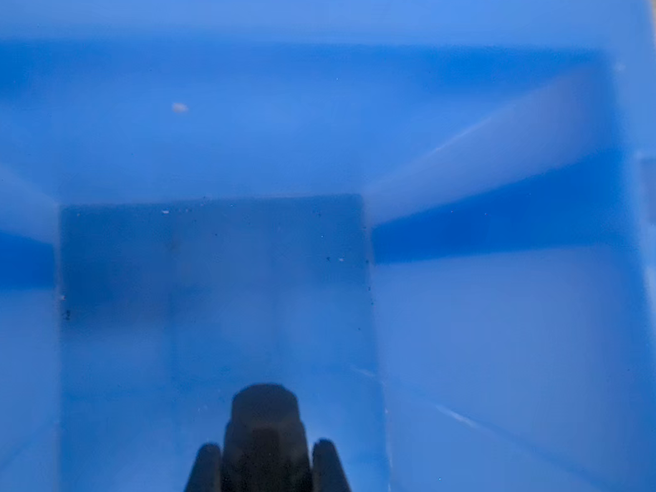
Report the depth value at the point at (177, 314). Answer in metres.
about 0.160 m
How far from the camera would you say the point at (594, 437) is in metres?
about 0.093 m
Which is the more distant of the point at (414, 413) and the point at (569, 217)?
the point at (414, 413)
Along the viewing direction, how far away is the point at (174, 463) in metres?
about 0.157 m
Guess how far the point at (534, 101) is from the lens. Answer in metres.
about 0.099 m
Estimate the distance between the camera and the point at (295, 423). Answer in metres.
about 0.088 m
